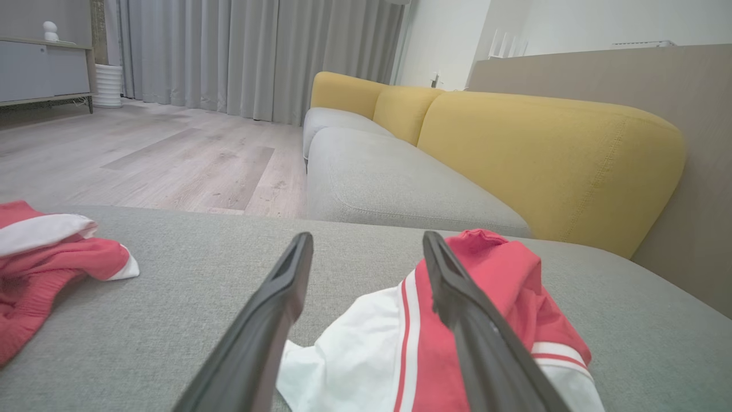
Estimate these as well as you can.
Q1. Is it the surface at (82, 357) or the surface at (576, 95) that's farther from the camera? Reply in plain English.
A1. Farther: the surface at (576, 95)

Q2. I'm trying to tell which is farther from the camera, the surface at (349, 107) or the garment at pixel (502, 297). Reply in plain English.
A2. Farther: the surface at (349, 107)

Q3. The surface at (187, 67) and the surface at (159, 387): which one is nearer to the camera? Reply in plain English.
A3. The surface at (159, 387), it seems.

